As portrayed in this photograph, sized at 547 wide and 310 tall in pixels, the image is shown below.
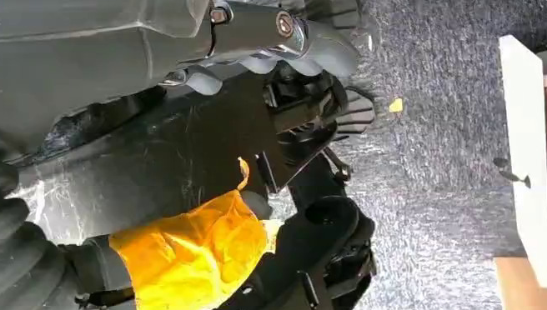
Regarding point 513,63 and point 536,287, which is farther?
point 536,287

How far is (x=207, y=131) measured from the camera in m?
0.194

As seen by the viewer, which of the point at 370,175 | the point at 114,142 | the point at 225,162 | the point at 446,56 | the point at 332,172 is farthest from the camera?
the point at 370,175

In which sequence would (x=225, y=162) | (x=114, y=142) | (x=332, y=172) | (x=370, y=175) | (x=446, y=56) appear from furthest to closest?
(x=370, y=175)
(x=446, y=56)
(x=332, y=172)
(x=225, y=162)
(x=114, y=142)

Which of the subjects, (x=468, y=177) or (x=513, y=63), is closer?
(x=513, y=63)

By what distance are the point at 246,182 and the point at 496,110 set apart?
1.650 ft

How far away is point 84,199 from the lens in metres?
0.160

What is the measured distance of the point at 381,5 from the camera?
0.531 m

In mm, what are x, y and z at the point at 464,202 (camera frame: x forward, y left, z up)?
(650, -347, -88)

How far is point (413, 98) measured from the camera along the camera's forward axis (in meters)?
0.585

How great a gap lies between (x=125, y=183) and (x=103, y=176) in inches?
0.41

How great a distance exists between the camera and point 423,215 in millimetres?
692

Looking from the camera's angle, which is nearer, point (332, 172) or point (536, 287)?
point (332, 172)

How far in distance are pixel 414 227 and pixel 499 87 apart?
309mm

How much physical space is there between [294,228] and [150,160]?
0.187m

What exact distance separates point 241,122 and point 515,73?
17.11 inches

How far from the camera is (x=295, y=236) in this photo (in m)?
0.321

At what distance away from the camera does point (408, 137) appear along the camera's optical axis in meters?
0.622

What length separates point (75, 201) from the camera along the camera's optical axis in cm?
15.8

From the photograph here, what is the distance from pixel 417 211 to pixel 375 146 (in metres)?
0.161

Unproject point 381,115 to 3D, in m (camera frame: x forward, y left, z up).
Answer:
(0.616, -0.185, 0.068)

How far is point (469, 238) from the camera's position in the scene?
68.5 centimetres

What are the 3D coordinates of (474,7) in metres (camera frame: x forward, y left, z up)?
(0.497, -0.277, 0.205)
